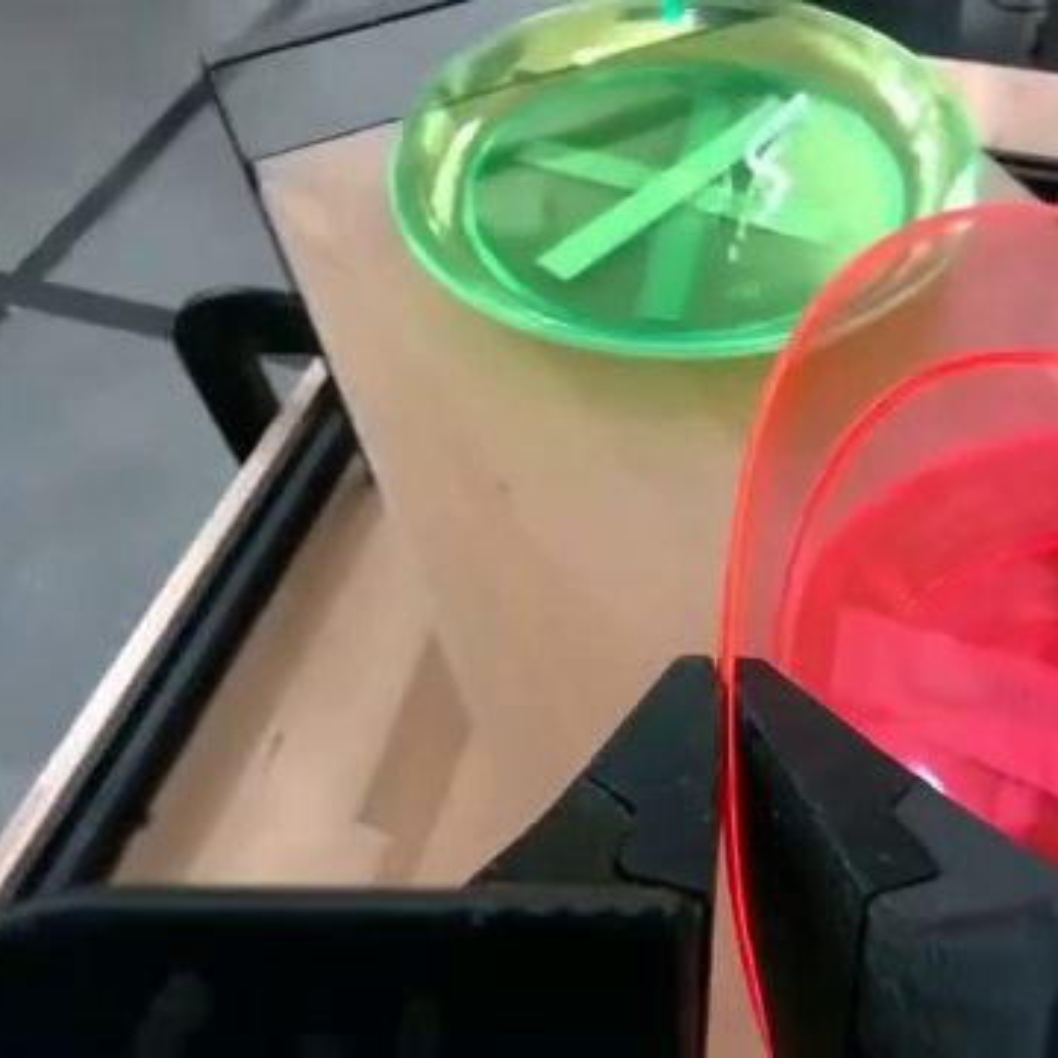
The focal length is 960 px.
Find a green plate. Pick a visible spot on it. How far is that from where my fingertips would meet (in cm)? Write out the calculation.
Where the fingertips would meet: pixel (732, 703), depth ~ 11.0 cm
Green plate: pixel (659, 160), depth ~ 26.0 cm
Forward = object depth - fingertip depth = 26.0 - 11.0 = 15.0 cm
Right of the fingertips ~ -0.6 cm
Down from the fingertips ~ -12.2 cm
Straight-line distance = sqrt(forward**2 + right**2 + down**2) = sqrt(15.0**2 + (-0.6)**2 + (-12.2)**2) = 19.3 cm
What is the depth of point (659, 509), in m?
0.20
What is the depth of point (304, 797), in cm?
32.7
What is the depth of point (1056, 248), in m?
0.24
